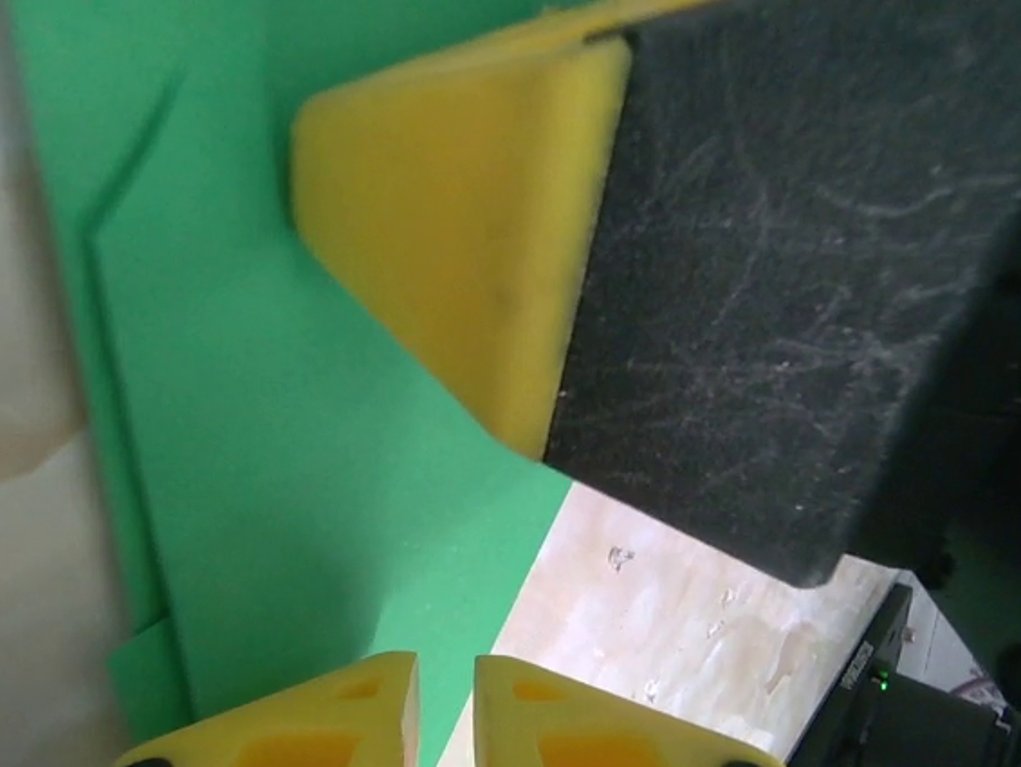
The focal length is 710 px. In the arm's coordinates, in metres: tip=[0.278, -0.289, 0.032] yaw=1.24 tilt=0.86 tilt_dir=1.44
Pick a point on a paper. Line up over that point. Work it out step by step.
Paper: at (294, 459)
Where the gripper would land: (361, 637)
Error right in the picture ≈ -0.009 m
Error up in the picture ≈ 0.030 m
Picture right, in the arm's axes = (cos(yaw), sin(yaw)) = (cos(1.24), sin(1.24)) = (0.325, 0.946)
Picture up, in the arm's axes = (-sin(yaw), cos(yaw)) = (-0.946, 0.325)
Move = error right × picture right + error up × picture up = -0.009 × (0.325, 0.946) + 0.030 × (-0.946, 0.325) = (-0.031, 0.001) m
New position = tip + move = (0.278, -0.289) + (-0.031, 0.001) = (0.247, -0.288) m
Distance to move = √((-0.031)² + 0.001²) = 0.031 m
Lined up already (within 0.02 m)? 0.031 ≥ 0.02, so no
